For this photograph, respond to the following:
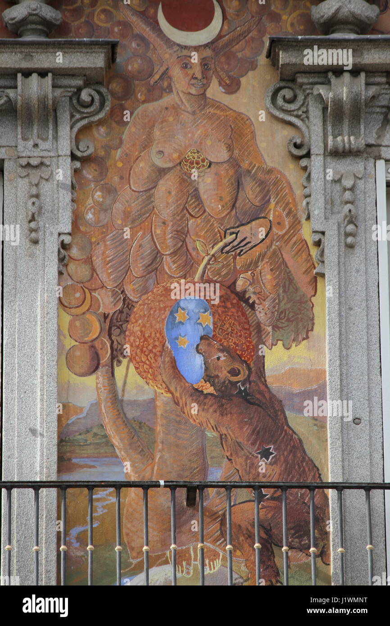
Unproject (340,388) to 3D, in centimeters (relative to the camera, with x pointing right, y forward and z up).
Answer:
(98, 830, -51)

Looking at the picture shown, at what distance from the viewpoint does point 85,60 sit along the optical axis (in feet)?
28.1

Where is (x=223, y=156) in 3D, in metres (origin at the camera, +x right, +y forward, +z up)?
(0.20, 8.75, 1.11)

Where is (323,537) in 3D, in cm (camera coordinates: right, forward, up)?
(86, 825, -150)

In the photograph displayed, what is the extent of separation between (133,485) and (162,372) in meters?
1.10

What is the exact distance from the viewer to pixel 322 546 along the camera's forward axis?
27.0 feet

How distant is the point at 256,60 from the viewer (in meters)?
8.89

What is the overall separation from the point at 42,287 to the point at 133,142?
4.06 feet

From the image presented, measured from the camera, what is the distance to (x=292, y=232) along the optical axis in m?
8.64

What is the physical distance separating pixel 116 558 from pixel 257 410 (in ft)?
4.71

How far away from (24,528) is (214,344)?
5.80 feet

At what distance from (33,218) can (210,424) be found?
187 cm

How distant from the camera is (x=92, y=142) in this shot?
343 inches

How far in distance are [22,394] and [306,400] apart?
6.29ft

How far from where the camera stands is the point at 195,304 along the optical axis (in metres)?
8.53

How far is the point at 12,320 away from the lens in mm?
8398

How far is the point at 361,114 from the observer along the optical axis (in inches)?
340

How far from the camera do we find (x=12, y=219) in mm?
8547
